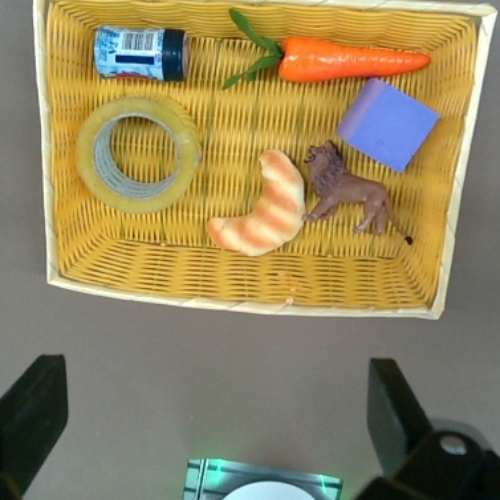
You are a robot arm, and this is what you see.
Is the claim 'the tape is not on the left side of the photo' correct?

No

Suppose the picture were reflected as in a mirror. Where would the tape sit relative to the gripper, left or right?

Right

